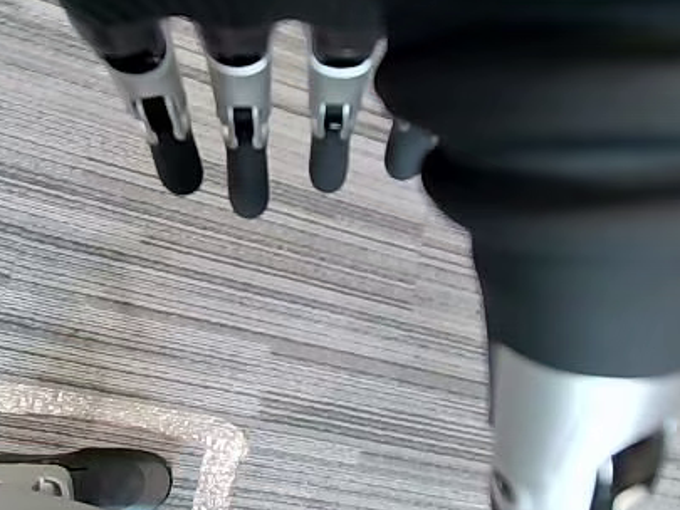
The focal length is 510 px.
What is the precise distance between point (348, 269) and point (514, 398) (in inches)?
22.38

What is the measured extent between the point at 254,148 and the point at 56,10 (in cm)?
58.4

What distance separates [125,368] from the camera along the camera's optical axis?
527 millimetres

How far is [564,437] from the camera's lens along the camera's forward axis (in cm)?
7.1

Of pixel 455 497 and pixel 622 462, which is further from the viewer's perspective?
pixel 455 497

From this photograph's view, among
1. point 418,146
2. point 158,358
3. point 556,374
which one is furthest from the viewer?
point 158,358

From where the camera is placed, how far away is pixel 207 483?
0.52 metres

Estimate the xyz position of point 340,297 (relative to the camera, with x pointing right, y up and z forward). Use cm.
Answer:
(0.0, -5.4, 62.8)

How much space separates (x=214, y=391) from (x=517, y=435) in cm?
51.9

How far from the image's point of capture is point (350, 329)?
622mm

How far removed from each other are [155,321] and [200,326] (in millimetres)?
50

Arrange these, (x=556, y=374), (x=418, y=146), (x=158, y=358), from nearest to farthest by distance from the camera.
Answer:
(x=556, y=374), (x=418, y=146), (x=158, y=358)

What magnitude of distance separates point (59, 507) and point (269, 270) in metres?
0.41

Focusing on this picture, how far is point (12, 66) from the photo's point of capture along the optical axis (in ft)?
1.85

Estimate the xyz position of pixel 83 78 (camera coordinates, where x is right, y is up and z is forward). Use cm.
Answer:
(-29.9, 20.5, 58.8)

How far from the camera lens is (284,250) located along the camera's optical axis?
2.032 ft

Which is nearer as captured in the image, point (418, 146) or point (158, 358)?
point (418, 146)

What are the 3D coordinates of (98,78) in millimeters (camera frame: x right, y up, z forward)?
(-283, 206, 593)

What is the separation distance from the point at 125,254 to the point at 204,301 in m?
0.10

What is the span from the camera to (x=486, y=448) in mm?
642

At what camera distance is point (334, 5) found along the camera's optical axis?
0.07 metres

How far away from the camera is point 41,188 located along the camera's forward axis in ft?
1.78

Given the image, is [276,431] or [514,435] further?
[276,431]
